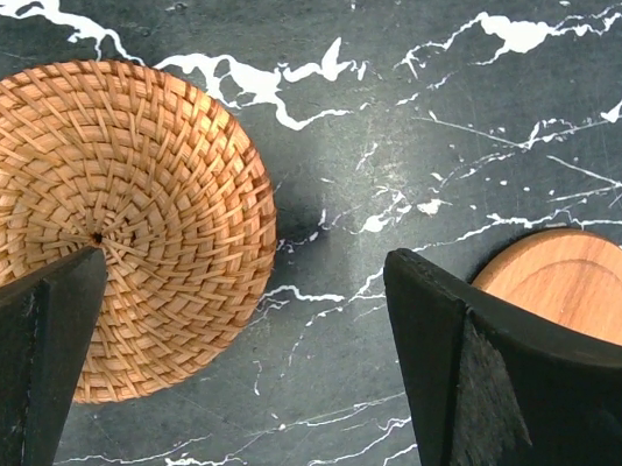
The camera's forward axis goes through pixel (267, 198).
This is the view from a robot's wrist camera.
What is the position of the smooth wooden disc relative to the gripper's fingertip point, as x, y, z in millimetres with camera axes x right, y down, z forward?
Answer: 120, 11, 41
